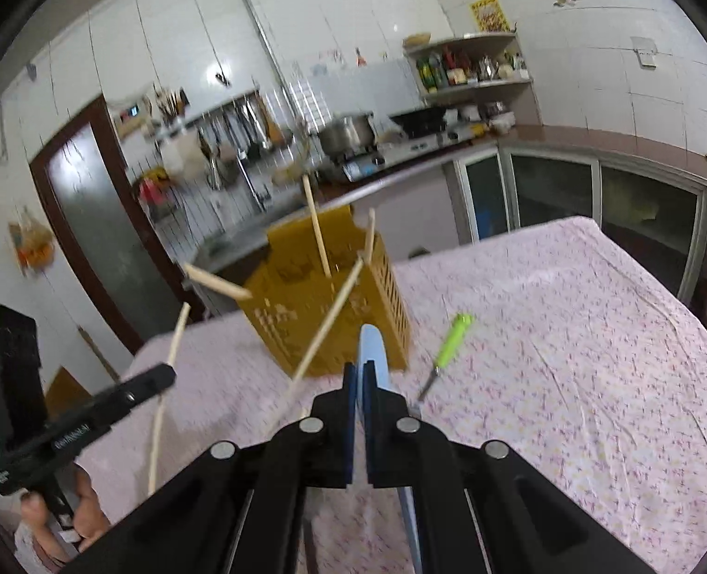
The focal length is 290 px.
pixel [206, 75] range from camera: 104.3 cm
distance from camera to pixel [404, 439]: 7.4 cm
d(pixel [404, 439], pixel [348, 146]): 124.3 cm
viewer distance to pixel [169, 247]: 132.5 cm
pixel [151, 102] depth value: 95.3 cm
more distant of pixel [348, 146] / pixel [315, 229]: pixel [348, 146]
